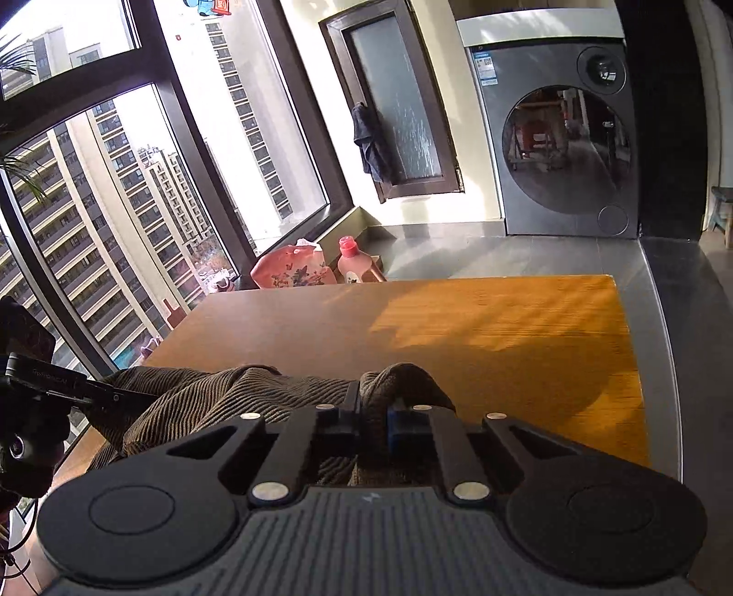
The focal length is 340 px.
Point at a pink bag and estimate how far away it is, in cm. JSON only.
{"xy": [291, 266], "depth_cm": 110.9}
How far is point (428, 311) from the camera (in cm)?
32.9
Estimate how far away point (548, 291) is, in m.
0.29
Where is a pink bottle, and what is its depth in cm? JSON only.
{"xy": [355, 263], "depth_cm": 114.4}
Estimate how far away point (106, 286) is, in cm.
84.6
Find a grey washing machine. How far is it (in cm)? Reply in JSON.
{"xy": [558, 106], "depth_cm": 94.9}
